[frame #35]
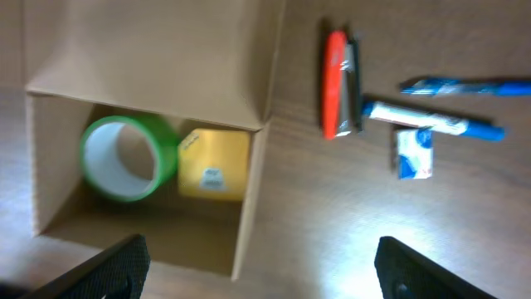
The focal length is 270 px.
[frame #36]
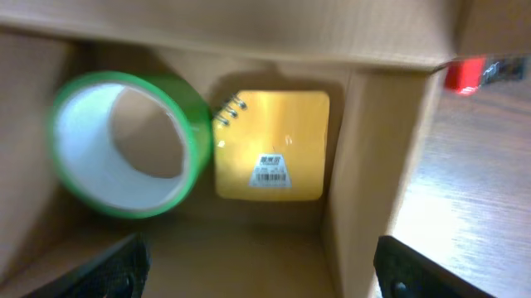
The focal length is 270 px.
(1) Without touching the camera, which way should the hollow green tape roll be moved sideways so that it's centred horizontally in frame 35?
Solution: right
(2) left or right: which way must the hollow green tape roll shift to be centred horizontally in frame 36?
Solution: right
